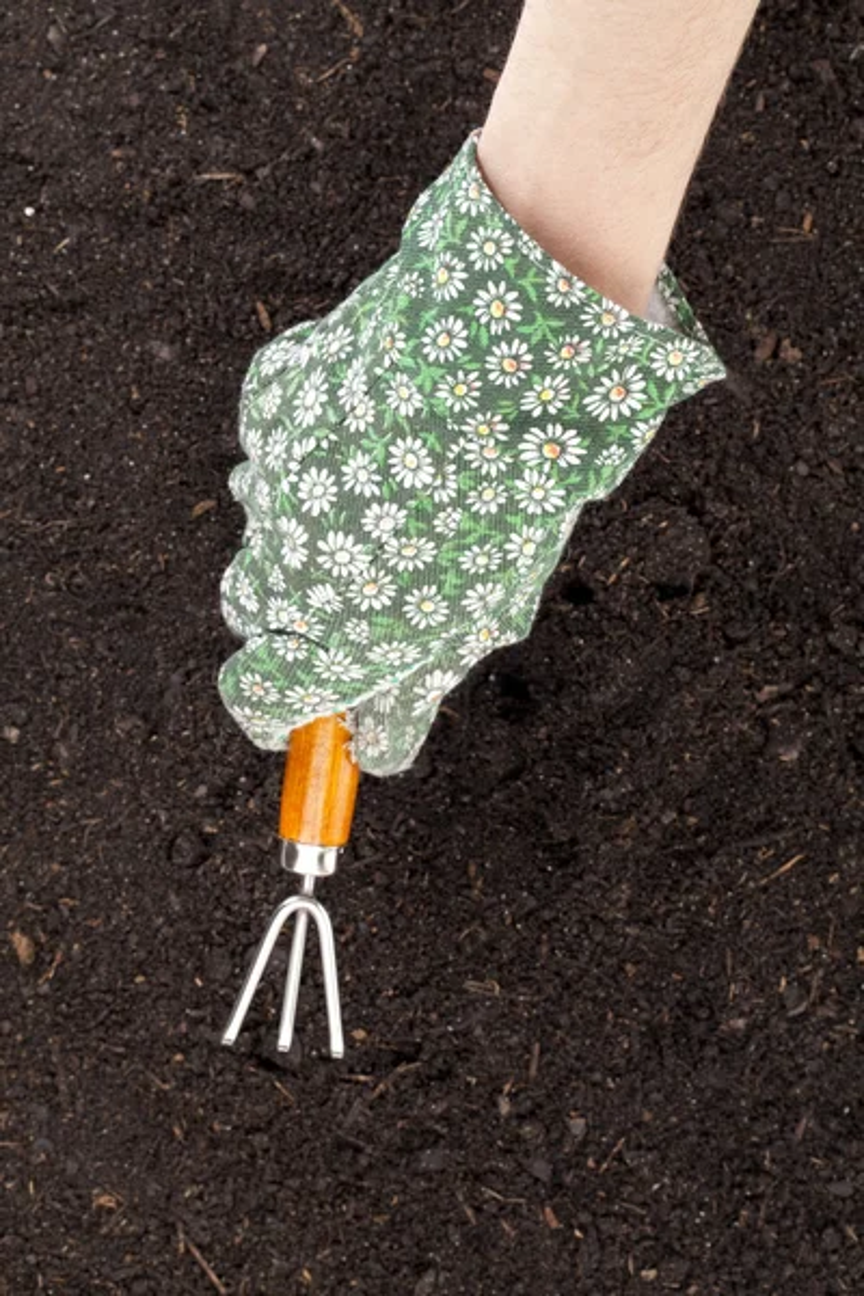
Distance between the garden tool @ 314,862 and the orange handle @ 318,785 please
Reply in plain English. About 0.028 m, straight-line.
Give an estimate of the distance between the green floral glove @ 430,467 and the metal tine @ 294,970. Reply in plain English. Estimated: 0.197 m.
farther from camera: the metal tine @ 294,970 or pixel 193,567? Reply in plain English. The more distant is pixel 193,567.
Would you say the green floral glove @ 430,467 sits under 1 m away from the camera? yes
Which one's nearer, the orange handle @ 318,785 or pixel 677,938? Reply in plain English. The orange handle @ 318,785.
How far into the scene is the garden tool @ 314,862, counting from the camera? Reply in plain English. It's roughly 0.664 m from the lens.
